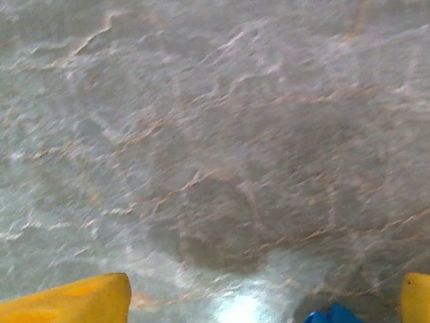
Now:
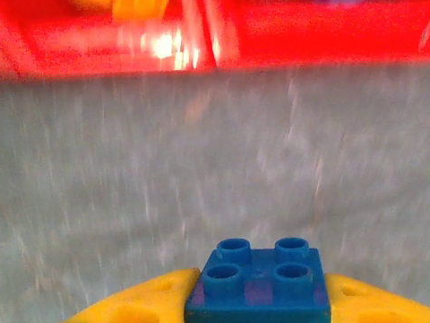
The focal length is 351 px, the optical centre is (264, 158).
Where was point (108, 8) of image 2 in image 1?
out of view
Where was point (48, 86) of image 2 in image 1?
out of view
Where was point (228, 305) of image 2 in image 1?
moved
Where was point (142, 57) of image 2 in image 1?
out of view
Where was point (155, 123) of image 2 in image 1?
out of view
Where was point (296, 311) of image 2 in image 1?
moved
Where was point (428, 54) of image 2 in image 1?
out of view
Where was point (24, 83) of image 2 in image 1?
out of view
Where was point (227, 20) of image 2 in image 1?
out of view
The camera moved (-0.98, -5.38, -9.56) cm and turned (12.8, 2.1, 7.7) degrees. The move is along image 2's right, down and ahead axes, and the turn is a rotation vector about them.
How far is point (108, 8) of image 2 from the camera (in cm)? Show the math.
In image 1: out of view, so can't triangulate
Estimated depth ≈ 23.0 cm
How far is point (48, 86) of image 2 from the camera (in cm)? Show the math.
In image 1: out of view, so can't triangulate
Estimated depth ≈ 23.9 cm
